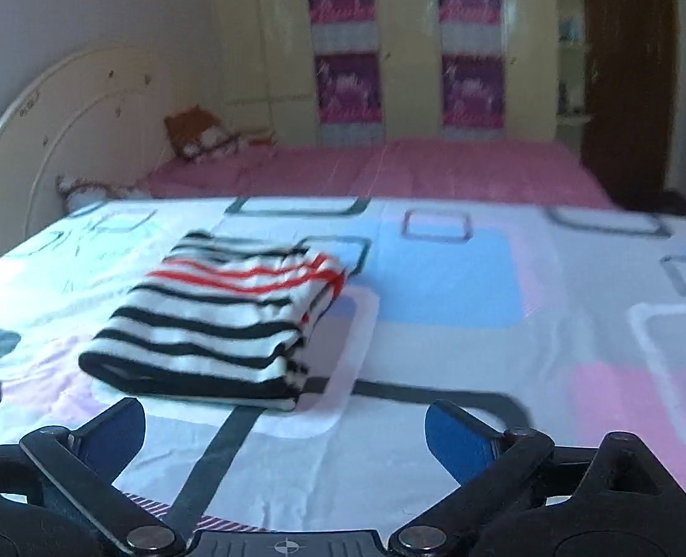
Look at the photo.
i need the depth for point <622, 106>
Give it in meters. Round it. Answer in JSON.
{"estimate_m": 2.75}
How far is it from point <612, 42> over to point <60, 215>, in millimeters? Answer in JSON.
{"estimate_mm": 3442}
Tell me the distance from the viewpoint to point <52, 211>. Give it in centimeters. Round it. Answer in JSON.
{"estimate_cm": 126}
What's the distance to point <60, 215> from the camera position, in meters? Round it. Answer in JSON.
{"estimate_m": 1.30}
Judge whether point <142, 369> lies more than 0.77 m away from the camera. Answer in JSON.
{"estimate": false}
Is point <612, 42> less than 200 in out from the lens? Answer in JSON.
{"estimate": true}
